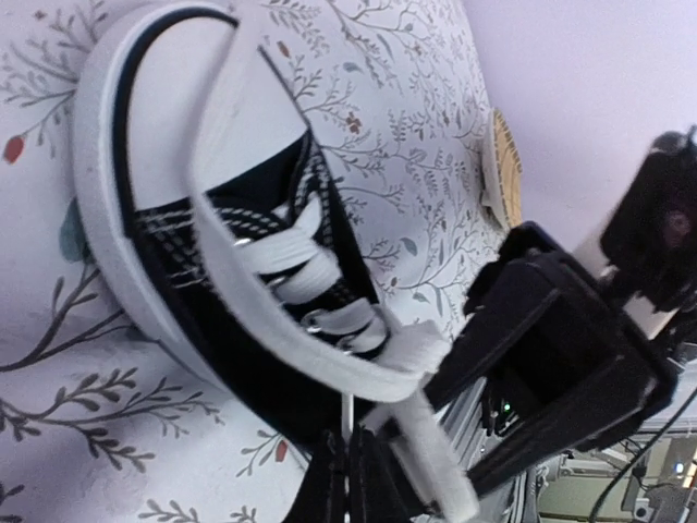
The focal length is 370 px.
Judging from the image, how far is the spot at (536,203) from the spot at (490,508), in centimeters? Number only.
53.1
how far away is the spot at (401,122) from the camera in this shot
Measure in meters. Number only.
0.258
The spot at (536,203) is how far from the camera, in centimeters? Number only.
58.7
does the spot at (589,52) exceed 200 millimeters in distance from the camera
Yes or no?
Yes
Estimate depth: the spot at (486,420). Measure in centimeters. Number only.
40.3
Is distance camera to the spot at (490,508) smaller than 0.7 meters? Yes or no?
Yes
